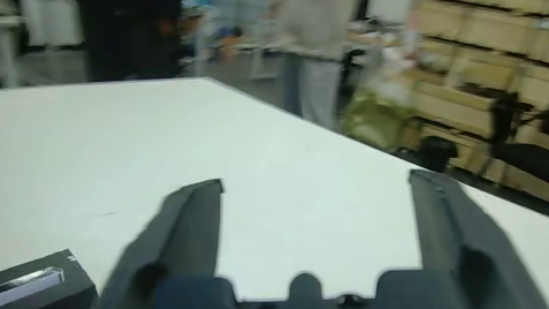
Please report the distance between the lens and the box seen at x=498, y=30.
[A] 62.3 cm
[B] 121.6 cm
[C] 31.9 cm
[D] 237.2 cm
[D]
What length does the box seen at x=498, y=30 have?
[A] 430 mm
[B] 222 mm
[A]
